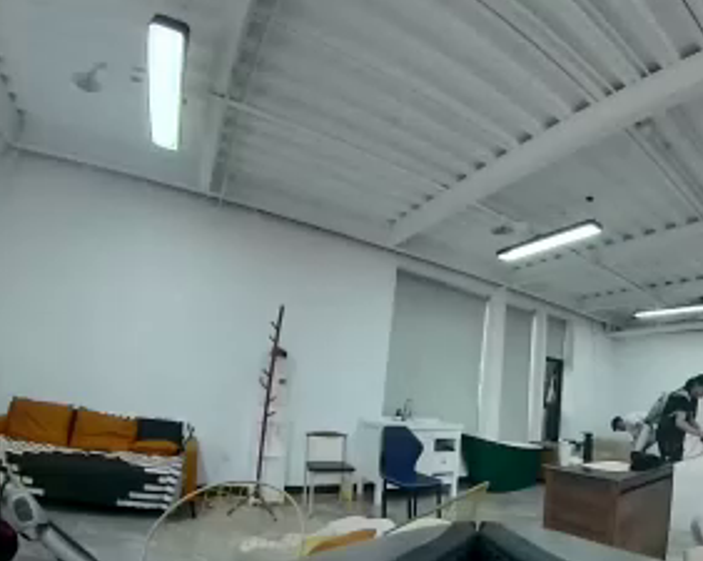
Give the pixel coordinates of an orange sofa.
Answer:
(81, 430)

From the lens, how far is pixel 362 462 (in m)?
3.573

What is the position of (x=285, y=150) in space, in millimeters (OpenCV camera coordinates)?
(-562, -1054, 3162)

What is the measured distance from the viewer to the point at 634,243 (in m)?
3.087

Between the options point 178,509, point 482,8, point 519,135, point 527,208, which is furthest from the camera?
point 527,208

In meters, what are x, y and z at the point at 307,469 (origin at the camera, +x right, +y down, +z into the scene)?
(-0.431, 1.560, 2.995)

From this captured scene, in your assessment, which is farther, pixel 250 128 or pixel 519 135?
pixel 250 128

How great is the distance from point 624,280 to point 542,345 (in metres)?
1.509

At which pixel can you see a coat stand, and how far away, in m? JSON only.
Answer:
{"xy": [267, 405], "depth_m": 3.039}

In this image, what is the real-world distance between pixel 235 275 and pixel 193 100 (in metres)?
1.580

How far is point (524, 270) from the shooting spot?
176.60 inches

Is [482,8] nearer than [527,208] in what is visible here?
Yes

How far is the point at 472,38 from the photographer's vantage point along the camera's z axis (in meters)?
1.747

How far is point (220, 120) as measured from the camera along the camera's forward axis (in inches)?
104.16

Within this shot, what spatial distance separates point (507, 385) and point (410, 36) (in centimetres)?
427.7

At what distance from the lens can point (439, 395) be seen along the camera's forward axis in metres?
4.264

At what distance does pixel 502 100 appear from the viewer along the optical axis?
2.096 meters

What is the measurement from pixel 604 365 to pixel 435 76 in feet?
16.617

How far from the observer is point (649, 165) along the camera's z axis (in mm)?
2116
